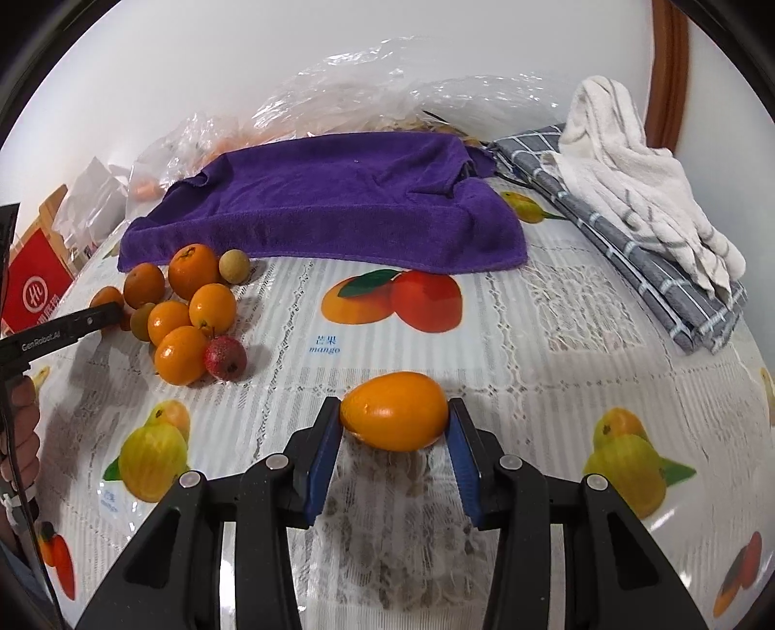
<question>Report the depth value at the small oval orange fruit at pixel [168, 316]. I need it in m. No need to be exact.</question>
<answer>0.14</answer>
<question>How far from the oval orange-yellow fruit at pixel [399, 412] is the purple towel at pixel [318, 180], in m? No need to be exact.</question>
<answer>0.28</answer>
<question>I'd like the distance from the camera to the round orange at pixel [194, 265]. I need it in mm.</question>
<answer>170</answer>
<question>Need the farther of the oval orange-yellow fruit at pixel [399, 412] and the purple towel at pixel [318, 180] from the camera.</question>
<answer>purple towel</answer>
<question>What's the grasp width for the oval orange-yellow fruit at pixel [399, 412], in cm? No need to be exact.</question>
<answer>4</answer>
